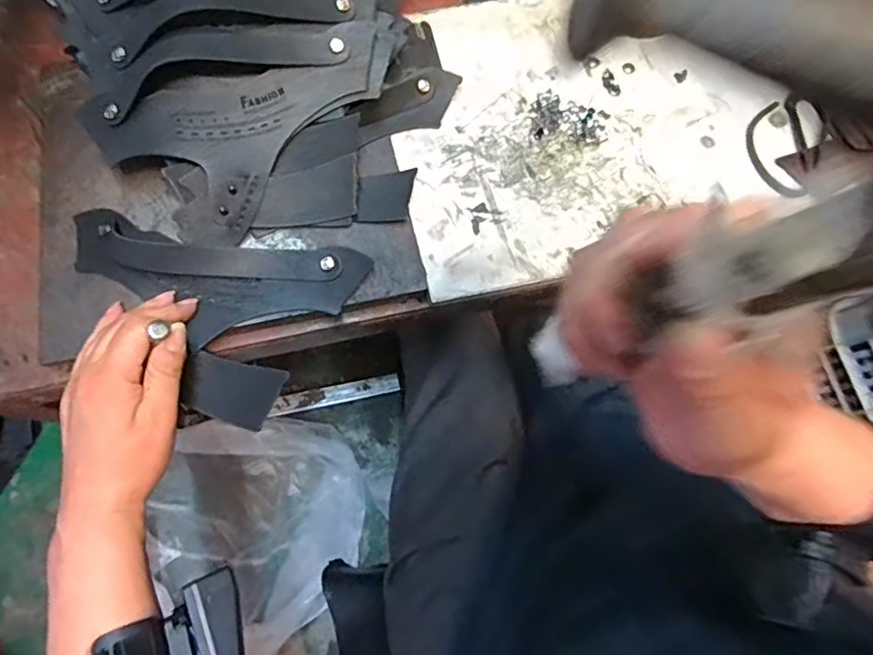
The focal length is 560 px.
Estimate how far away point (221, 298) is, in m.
0.41
